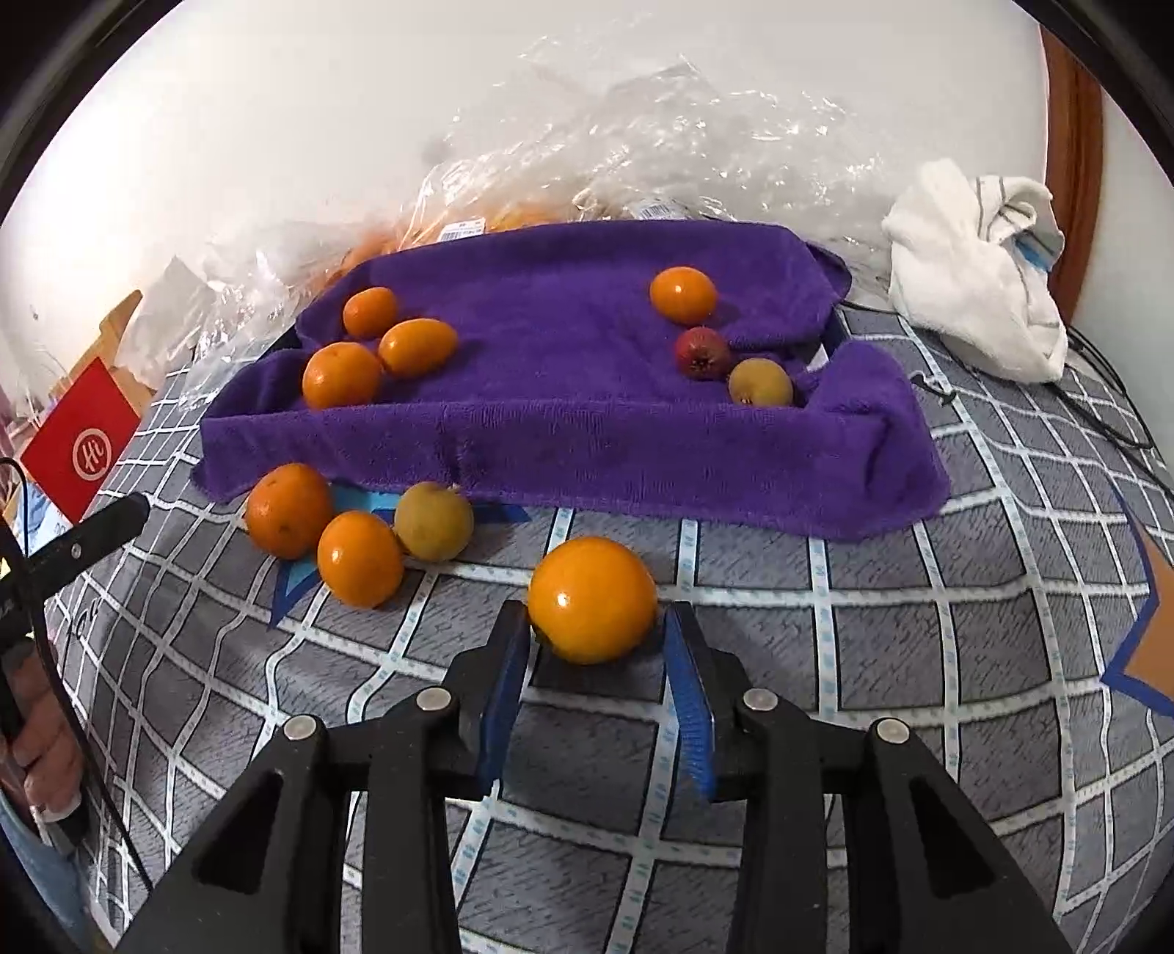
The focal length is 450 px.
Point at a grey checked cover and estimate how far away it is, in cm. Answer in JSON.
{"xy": [976, 624], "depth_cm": 10.1}
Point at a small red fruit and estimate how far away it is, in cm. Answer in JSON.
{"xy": [703, 356], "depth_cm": 18.0}
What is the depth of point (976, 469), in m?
0.133
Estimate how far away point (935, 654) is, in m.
0.100
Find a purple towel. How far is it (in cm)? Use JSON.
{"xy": [560, 402], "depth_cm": 13.9}
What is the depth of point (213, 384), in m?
0.291
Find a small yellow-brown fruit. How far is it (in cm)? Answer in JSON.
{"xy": [434, 518], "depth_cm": 13.9}
